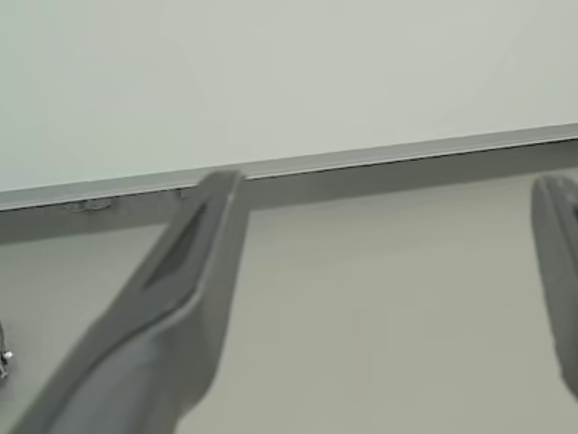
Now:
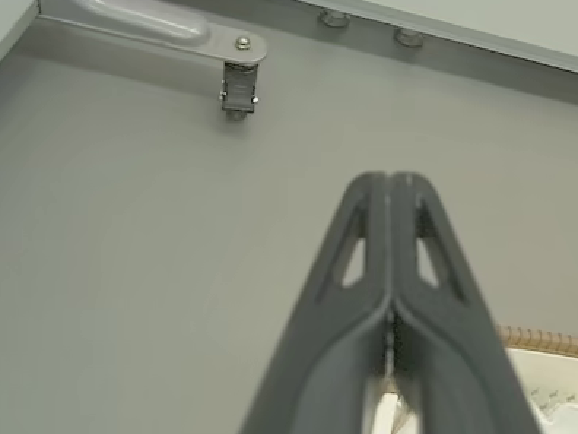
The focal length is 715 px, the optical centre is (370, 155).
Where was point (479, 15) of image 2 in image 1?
[248, 145]
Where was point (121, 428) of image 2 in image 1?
out of view
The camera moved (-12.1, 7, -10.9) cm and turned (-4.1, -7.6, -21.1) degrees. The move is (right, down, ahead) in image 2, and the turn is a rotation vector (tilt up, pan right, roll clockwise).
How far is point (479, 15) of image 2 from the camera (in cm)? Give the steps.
In image 1: (248, 145)
Lens distortion: small
With the camera's turn undone = (248, 145) rotated by (4.1, 7.6, 21.1) degrees = (362, 69)
Shift in x = 362 - 479 = -117 px
Pixels from centre = 362 - 370 = -8 px
Depth = (focal length · move right - pixels from centre · move ahead) / shift = (715 · (-12.1) - (-8) · (-10.9)) / (-117) = (-8651.5 - 87.2) / (-117) = -8738.7 / (-117) = 74.7 cm
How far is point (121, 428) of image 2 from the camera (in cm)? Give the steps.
In image 1: out of view, so can't triangulate
Depth by eye ≈ 48.6 cm
